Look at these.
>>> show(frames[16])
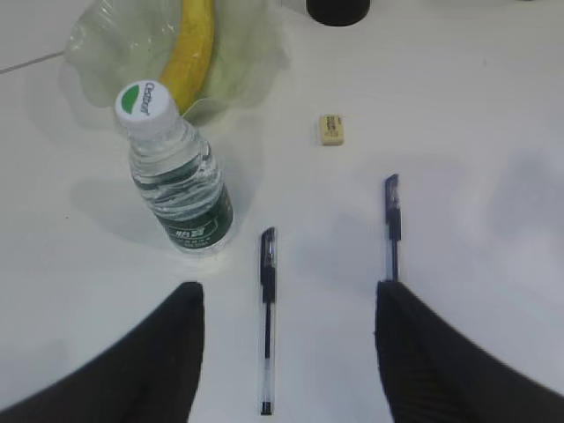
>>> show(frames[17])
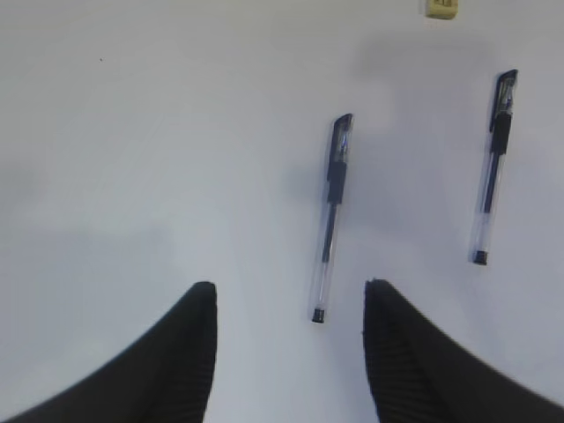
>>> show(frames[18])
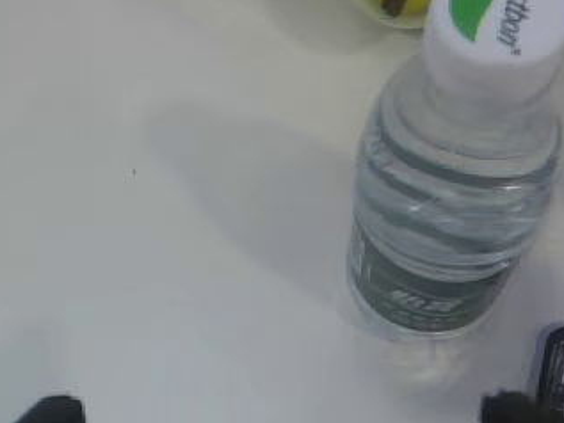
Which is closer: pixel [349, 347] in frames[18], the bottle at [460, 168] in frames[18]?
bottle at [460, 168] in frames[18]
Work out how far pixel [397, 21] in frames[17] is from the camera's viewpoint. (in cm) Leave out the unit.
34.7
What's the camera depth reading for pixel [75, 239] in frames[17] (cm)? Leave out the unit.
30.6
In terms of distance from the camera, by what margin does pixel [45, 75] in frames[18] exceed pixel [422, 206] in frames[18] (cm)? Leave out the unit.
16.3
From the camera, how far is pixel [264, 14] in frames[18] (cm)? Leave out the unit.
42.2
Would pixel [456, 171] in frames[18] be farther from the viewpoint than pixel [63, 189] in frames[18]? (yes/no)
No.
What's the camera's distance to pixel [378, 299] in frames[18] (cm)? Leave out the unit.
31.4
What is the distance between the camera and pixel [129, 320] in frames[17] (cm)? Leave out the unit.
29.4
